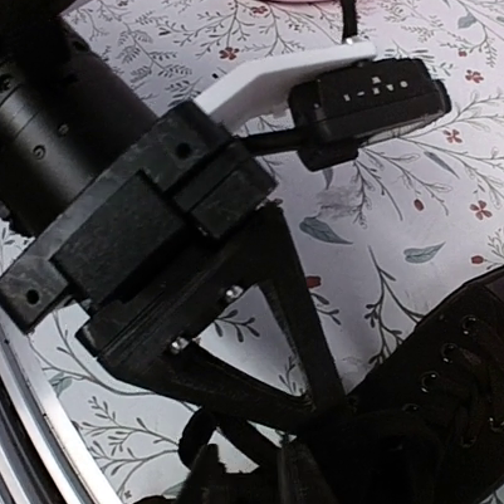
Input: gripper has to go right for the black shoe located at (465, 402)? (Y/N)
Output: Y
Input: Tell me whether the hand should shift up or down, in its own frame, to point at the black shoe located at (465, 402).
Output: down
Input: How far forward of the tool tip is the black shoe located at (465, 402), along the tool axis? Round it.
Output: 4 cm
